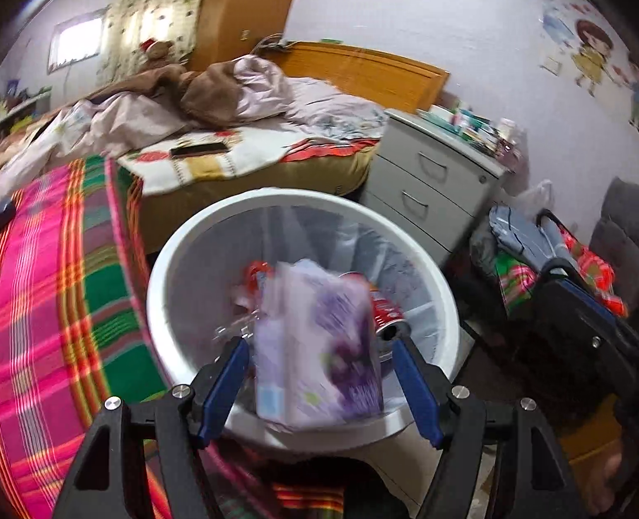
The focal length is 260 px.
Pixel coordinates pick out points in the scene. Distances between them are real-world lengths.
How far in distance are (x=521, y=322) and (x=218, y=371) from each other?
48.7 cm

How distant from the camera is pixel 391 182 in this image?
77.4 cm

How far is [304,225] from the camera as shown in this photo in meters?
0.28

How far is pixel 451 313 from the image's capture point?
185 mm

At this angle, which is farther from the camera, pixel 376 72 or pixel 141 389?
pixel 376 72

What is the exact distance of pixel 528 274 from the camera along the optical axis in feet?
1.06

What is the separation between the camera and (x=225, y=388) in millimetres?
80

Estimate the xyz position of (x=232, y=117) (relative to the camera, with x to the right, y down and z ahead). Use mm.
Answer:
(-296, -490, 743)

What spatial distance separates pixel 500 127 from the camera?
0.69 meters

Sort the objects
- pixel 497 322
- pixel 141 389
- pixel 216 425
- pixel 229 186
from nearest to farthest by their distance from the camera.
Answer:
pixel 216 425 < pixel 141 389 < pixel 497 322 < pixel 229 186

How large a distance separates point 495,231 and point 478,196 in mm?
256

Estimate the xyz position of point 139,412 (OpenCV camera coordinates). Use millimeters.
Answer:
(-61, 50, 58)

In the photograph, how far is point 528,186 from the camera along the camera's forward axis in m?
0.71

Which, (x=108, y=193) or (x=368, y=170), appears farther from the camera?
(x=368, y=170)

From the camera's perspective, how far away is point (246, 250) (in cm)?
25.6

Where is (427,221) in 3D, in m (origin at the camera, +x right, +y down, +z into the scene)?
(0.329, -0.119, 0.730)

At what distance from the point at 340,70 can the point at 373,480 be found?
1.58 meters

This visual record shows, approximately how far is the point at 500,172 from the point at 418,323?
1.842ft

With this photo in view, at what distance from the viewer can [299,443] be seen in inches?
3.88

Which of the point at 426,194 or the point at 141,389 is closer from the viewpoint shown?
the point at 141,389

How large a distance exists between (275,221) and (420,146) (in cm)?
58.9

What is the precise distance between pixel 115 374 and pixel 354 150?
0.84 m

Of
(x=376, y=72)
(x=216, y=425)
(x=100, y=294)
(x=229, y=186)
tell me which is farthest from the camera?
(x=376, y=72)
